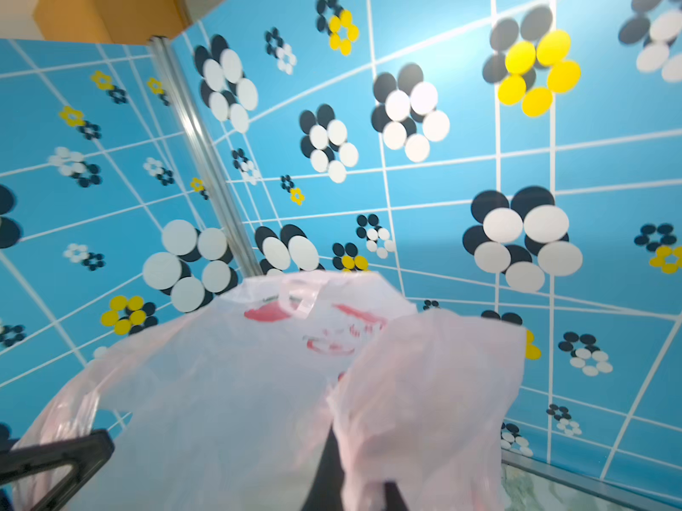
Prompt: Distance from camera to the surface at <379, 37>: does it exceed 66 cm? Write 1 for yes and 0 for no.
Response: 0

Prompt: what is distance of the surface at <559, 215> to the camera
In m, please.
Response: 0.397 m.

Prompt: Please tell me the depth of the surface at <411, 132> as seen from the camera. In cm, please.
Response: 43.6 cm.

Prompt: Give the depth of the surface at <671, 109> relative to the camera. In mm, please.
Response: 301 mm.

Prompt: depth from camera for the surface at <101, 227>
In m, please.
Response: 0.556 m.

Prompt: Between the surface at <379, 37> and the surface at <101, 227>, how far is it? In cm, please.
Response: 59.2 cm.

